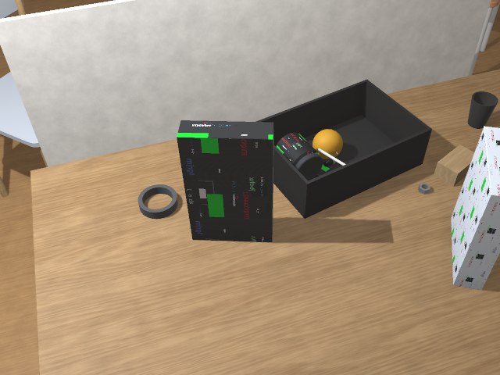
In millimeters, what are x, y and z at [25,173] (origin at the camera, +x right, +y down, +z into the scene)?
(-987, -60, 2391)

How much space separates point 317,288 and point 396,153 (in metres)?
0.41

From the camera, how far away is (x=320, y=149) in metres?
1.42

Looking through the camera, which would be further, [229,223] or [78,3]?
[78,3]

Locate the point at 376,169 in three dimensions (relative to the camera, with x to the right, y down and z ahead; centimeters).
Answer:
(31.8, -4.4, 136.2)

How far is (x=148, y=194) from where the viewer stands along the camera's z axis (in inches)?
54.69

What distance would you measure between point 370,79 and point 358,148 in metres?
0.64

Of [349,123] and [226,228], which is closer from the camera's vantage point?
[226,228]

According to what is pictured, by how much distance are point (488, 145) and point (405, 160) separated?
335 mm

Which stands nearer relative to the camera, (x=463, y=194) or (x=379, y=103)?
(x=463, y=194)

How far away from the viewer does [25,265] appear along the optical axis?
2.04 meters

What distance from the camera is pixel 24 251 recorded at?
2.08 m

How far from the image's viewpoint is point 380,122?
5.058 feet

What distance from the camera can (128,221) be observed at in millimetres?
1340

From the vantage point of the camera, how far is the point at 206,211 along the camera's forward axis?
1.22 metres

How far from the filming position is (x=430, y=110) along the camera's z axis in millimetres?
1623

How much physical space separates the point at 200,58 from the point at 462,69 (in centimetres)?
108.0

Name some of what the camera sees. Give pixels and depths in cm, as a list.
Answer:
- box (228, 179): 114.2 cm
- block (454, 165): 138.9 cm
